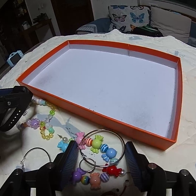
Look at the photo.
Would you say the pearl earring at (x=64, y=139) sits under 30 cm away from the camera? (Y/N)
Y
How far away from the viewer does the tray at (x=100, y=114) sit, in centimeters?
12.1 cm
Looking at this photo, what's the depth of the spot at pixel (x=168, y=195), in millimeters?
69 mm
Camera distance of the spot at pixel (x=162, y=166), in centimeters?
9.4 cm
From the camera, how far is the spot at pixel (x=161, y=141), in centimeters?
9.5 cm
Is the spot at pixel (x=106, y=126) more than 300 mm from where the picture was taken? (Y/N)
N
